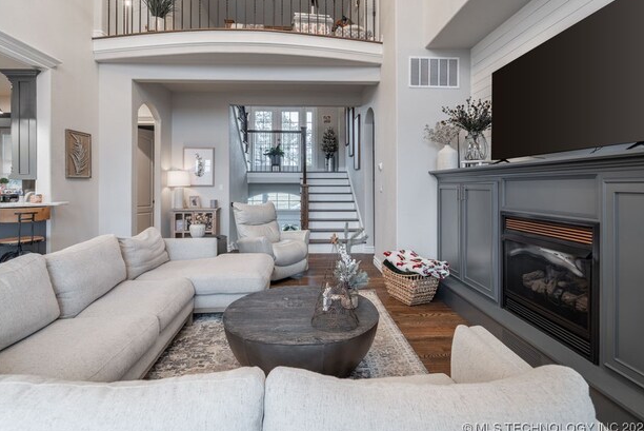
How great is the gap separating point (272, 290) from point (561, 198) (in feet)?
6.79

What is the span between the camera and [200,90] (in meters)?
6.30

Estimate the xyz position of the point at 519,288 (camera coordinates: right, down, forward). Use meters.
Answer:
(1.53, 0.56, 2.70)

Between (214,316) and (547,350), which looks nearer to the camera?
(547,350)

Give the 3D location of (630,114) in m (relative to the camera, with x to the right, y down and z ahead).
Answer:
(1.69, -0.55, 1.92)

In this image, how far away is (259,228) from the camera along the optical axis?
496 centimetres

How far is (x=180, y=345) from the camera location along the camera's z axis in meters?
2.59

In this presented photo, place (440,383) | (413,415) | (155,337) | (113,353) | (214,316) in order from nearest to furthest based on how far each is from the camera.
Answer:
(413,415) < (440,383) < (113,353) < (155,337) < (214,316)

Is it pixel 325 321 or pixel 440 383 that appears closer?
pixel 440 383

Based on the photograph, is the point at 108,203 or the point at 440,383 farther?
the point at 108,203

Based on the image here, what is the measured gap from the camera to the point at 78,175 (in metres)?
4.43

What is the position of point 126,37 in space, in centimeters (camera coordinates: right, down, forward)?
(-262, -239, 459)

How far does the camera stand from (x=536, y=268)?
254cm

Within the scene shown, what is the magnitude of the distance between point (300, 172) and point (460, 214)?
630cm

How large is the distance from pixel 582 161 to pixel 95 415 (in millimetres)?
2383

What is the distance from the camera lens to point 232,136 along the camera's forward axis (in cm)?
676

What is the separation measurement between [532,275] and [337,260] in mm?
1456

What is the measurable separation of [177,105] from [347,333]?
19.6 feet

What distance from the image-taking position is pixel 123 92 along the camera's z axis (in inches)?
193

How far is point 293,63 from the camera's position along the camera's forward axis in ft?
16.1

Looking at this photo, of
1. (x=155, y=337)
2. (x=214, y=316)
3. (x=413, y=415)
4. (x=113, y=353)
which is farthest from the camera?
(x=214, y=316)

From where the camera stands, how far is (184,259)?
3692 mm

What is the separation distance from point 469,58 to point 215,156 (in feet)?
14.7
